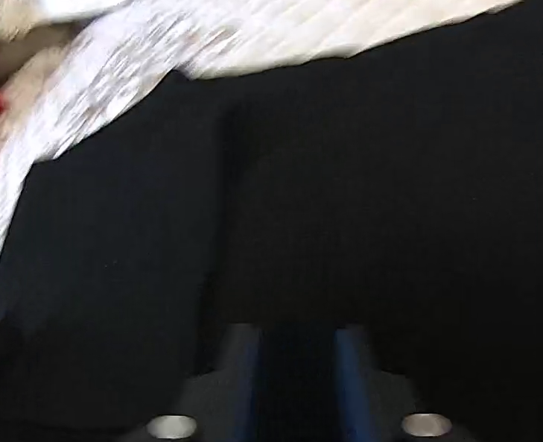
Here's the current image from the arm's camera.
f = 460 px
the depth at the spot at pixel (x=529, y=355)? Reply in plain English. -> The spot at pixel (x=529, y=355) is at a depth of 10.0 cm.
If I'm looking through this camera, how far away is the spot at pixel (x=509, y=17)? Reply in plain English. -> The picture puts the spot at pixel (x=509, y=17) at a depth of 16.8 cm.
The spot at pixel (x=533, y=103): less than 30 cm from camera? -> Yes.
What's the camera depth reading for the spot at pixel (x=56, y=89)? Reply in plain English. -> The spot at pixel (x=56, y=89) sits 45.6 cm from the camera.
Given the spot at pixel (x=385, y=161) and the spot at pixel (x=187, y=16), return the one closer to the camera. Reply in plain English. -> Measured from the camera, the closer of the spot at pixel (x=385, y=161) and the spot at pixel (x=187, y=16) is the spot at pixel (x=385, y=161).
Tell me how far into the scene the spot at pixel (x=48, y=298) sits, measured from the camera. Reply in plain English. -> The estimated depth of the spot at pixel (x=48, y=298) from the camera is 21.3 cm.
What is the direct line distance between the spot at pixel (x=533, y=103) and the spot at pixel (x=187, y=16)? Reply in plain English. -> Going straight from the spot at pixel (x=533, y=103) to the spot at pixel (x=187, y=16) covers 32.7 cm.
